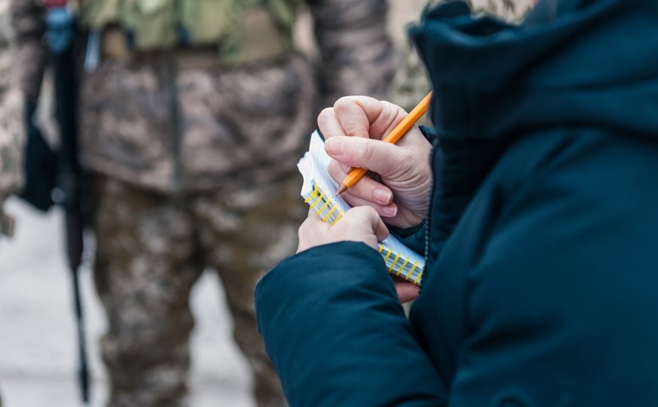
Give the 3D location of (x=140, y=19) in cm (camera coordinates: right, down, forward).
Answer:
(-50, -49, 233)

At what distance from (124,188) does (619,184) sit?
1923 mm

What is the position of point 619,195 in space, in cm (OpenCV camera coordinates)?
(24, -1, 73)

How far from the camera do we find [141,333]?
2539 millimetres

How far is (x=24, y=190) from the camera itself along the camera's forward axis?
8.38 feet

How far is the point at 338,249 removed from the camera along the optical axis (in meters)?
0.98

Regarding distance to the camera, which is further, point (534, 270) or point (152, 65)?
point (152, 65)

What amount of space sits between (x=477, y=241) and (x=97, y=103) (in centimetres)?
187

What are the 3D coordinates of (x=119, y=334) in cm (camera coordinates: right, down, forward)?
(-62, 38, 256)

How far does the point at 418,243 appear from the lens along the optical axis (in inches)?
45.9

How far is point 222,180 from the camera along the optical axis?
95.0 inches

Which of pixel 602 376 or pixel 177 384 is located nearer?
pixel 602 376

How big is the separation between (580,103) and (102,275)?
2134 millimetres

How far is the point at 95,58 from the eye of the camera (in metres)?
2.48

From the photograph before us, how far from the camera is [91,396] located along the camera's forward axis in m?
3.33

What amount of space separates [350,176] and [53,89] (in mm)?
1683

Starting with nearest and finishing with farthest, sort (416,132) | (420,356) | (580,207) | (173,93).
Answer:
1. (580,207)
2. (420,356)
3. (416,132)
4. (173,93)

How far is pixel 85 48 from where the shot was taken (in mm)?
2539

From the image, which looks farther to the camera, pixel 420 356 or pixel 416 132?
pixel 416 132

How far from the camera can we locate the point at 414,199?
1200 mm

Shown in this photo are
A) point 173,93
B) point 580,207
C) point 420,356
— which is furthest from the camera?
point 173,93

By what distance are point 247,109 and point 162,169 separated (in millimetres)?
286

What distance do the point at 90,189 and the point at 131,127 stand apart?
0.31 m
